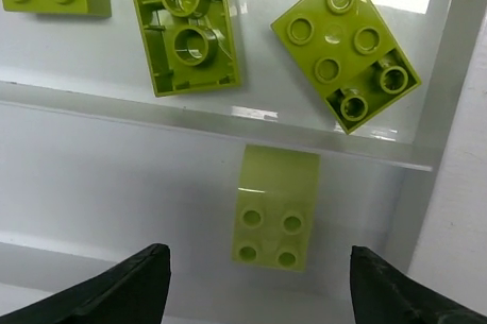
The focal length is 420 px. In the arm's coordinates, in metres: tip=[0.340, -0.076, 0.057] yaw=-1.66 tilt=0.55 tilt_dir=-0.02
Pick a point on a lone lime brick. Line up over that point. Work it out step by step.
Lone lime brick: at (279, 209)
Spot straight below the gripper: (262, 232)
Error right in the image ~ 0.007 m
Error up in the image ~ 0.009 m
Image right, in the arm's axes = (cos(yaw), sin(yaw)) = (cos(-1.66), sin(-1.66)) = (-0.089, -0.996)
Image up, in the arm's axes = (-sin(yaw), cos(yaw)) = (0.996, -0.089)
Move = error right * image right + error up * image up = 0.007 * (-0.089, -0.996) + 0.009 * (0.996, -0.089) = (0.008, -0.008) m
Target = tip + move = (0.340, -0.076) + (0.008, -0.008) = (0.348, -0.084) m
Distance to move = sqrt(0.008**2 + (-0.008)**2) = 0.011 m
Lined up before moving (within 0.02 m)? 0.011 < 0.02, so yes
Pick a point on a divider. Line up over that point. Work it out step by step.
Divider: at (100, 102)
Spot straight below the gripper: (262, 232)
Error right in the image ~ -0.068 m
Error up in the image ~ 0.049 m
Image right, in the arm's axes = (cos(yaw), sin(yaw)) = (cos(-1.66), sin(-1.66)) = (-0.089, -0.996)
Image up, in the arm's axes = (-sin(yaw), cos(yaw)) = (0.996, -0.089)
Move = error right * image right + error up * image up = -0.068 * (-0.089, -0.996) + 0.049 * (0.996, -0.089) = (0.055, 0.063) m
Target = tip + move = (0.340, -0.076) + (0.055, 0.063) = (0.395, -0.013) m
Distance to move = sqrt(0.055**2 + 0.063**2) = 0.084 m
Lined up before moving (within 0.02 m)? 0.084 >= 0.02, so no
